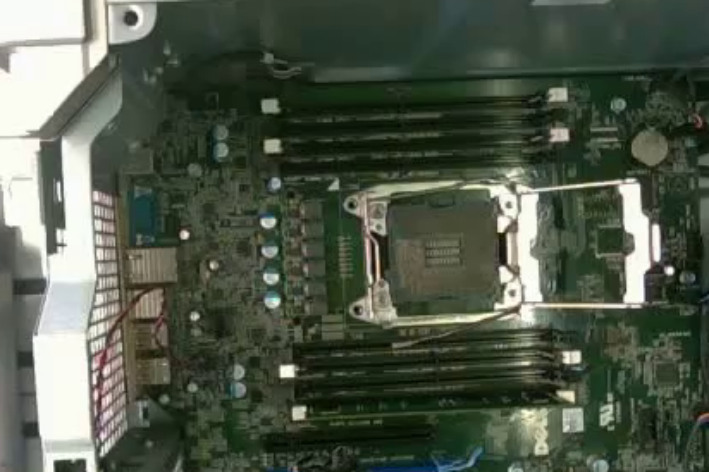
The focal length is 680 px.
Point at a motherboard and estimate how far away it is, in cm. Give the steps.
Location: (417, 298)
Edge pixels: (136, 345), (694, 333)
Apparent size = √((694 − 136)² + (345 − 333)²) = 558 px
True size ≈ 29.9 cm
Distance from the camera = focal length × true size / apparent size = 680 × 29.9 / 558 = 36.4 cm
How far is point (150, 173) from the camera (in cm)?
33.4
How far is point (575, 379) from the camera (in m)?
0.363
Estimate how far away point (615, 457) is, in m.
0.369
